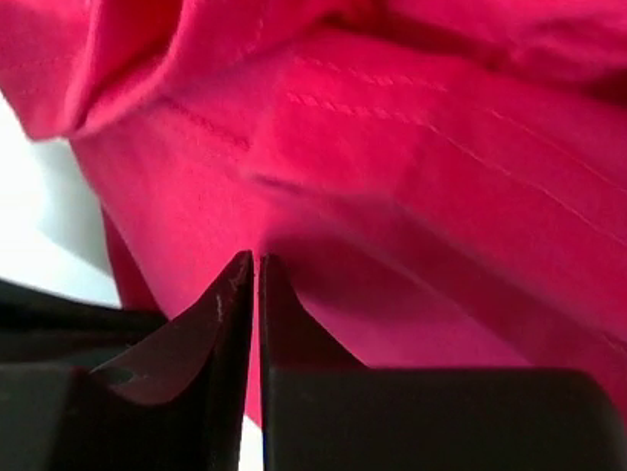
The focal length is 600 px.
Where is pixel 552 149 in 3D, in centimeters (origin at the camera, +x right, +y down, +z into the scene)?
(3.5, -1.3, 9.0)

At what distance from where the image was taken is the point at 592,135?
0.290 feet

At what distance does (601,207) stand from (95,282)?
0.713 feet

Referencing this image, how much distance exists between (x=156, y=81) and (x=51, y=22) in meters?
0.039

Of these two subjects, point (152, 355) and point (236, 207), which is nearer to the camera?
point (152, 355)

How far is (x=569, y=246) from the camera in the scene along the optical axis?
3.52 inches

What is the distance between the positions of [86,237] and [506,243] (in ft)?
0.625

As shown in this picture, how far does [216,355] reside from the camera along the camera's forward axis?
87 mm

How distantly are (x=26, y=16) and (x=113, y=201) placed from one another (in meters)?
0.065

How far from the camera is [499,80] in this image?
92 mm

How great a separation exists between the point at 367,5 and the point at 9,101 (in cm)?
9.5

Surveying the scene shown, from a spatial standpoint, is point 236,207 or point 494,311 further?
point 236,207

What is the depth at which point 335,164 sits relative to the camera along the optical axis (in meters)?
0.100

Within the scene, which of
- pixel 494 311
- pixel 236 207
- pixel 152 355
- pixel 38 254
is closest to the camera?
pixel 152 355

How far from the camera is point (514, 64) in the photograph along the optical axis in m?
0.097

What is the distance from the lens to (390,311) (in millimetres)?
134

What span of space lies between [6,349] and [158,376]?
0.124 metres

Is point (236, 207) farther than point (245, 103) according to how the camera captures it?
Yes

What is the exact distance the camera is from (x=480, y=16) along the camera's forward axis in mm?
97

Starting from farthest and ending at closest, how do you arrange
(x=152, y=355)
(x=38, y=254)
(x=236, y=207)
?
(x=38, y=254), (x=236, y=207), (x=152, y=355)

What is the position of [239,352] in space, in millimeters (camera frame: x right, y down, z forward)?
(-11, 17, 89)

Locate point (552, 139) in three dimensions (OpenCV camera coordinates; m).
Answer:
(0.035, -0.014, 0.090)

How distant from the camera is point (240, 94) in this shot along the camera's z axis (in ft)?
0.390
